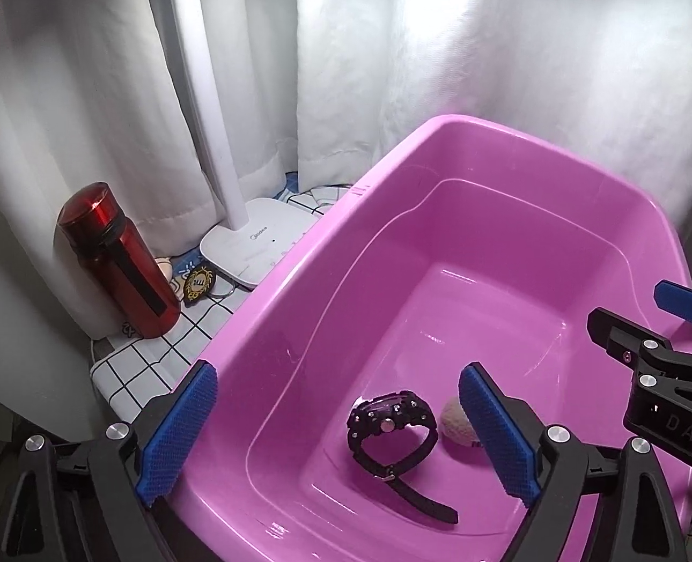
Operator: From where the camera is, is the red bottle at [124, 259] the more distant one compared to the pink tub at [285, 291]? Yes or no?
Robot: Yes.
Operator: Compute the depth difference, the checked tabletop at [140, 366] minus the point at [250, 461]. Answer in centimeters. Tell me briefly.
Robot: I'd say 14.6cm.
Operator: Camera-wise, the point at [188, 238] or the point at [381, 259], which is closer? Tell me briefly.
Robot: Should be the point at [381, 259].
Operator: How far is the point at [232, 168] from where the picture was taken in centimeters? Tell me briefly.
Robot: Somewhere near 36.8cm.
Operator: Need the farther of the point at [170, 449] and the point at [491, 308] from the camera. Tell me briefly.
Robot: It would be the point at [491, 308].
Operator: How far is the point at [141, 308] from me, looking through this camera in centimeters? Tell me briefly.
Robot: Its depth is about 30.6cm.
